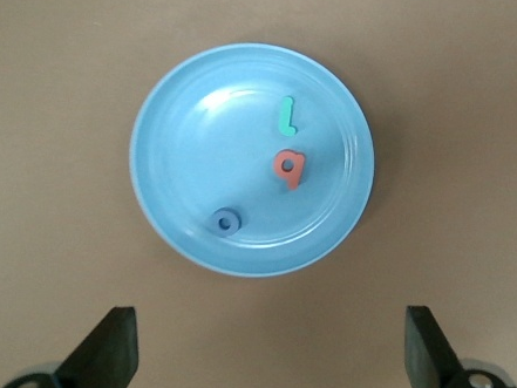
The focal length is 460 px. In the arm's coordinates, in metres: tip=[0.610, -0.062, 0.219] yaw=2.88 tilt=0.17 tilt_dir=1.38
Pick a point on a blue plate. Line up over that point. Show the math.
Blue plate: pixel (252, 145)
Where the gripper would land: (285, 151)
Error right in the picture ≈ -0.027 m
Error up in the picture ≈ 0.003 m
Picture right, in the arm's axes = (cos(yaw), sin(yaw)) = (cos(2.88), sin(2.88)) = (-0.966, 0.259)
Picture up, in the arm's axes = (-sin(yaw), cos(yaw)) = (-0.259, -0.966)
Move = error right * picture right + error up * picture up = -0.027 * (-0.966, 0.259) + 0.003 * (-0.259, -0.966) = (0.025, -0.010) m
Target = tip + move = (0.610, -0.062) + (0.025, -0.010) = (0.635, -0.072) m
Length of the move = sqrt(0.025^2 + (-0.010)^2) = 0.027 m
Lined up already (within 0.02 m)? 0.027 >= 0.02, so no
